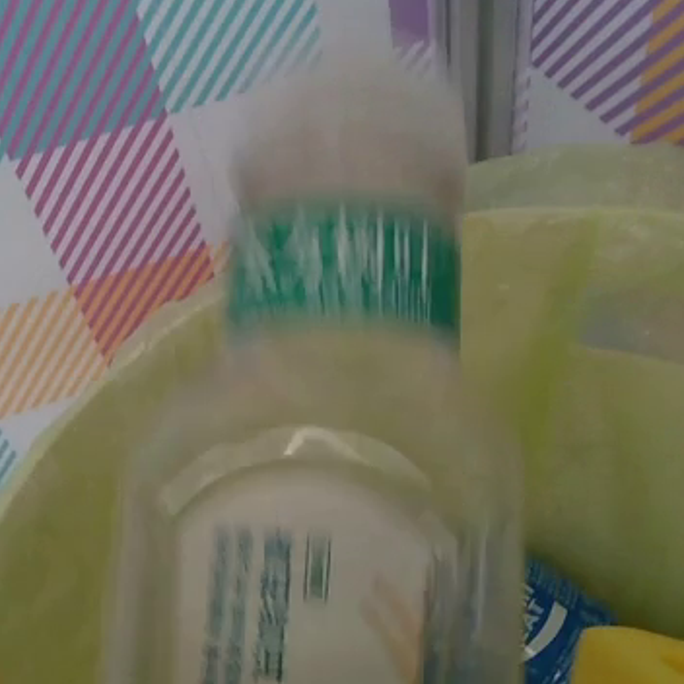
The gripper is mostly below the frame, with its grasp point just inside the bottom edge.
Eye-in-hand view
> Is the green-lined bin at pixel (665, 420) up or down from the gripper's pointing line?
Down.
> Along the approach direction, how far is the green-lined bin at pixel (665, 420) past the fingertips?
6.2 in.
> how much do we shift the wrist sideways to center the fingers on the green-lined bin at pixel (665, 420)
Right: 5.2 in.
